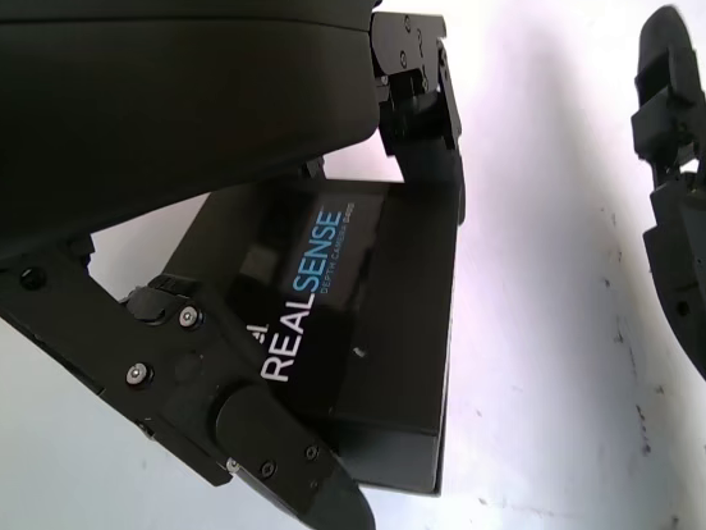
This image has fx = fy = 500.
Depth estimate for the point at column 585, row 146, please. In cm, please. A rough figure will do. 29 centimeters
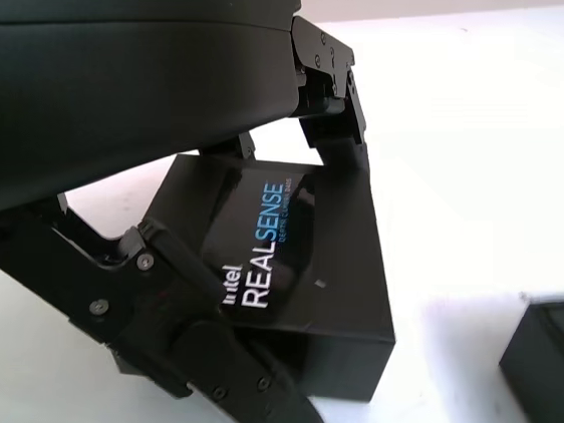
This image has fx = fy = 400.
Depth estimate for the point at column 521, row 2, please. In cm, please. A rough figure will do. 39 centimeters
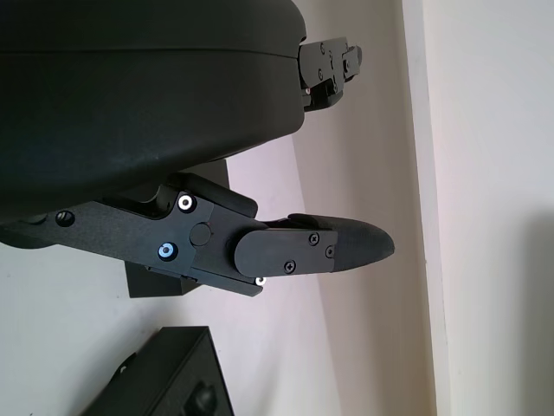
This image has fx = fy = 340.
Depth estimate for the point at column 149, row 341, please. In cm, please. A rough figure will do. 21 centimeters
